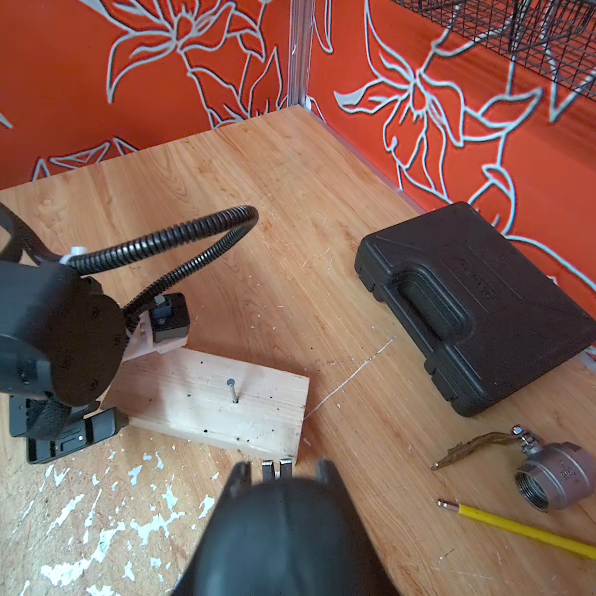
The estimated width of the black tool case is 23.1 centimetres.
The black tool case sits 37.8 centimetres from the camera.
